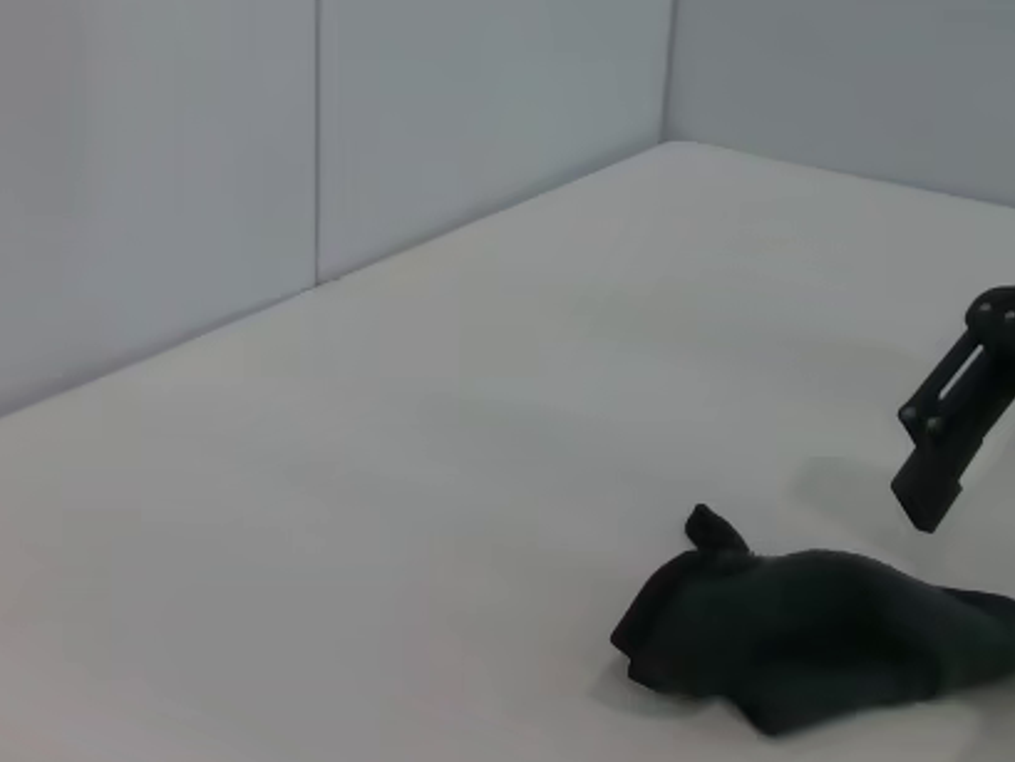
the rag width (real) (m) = 0.058
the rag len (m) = 0.112
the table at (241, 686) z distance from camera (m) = 0.469
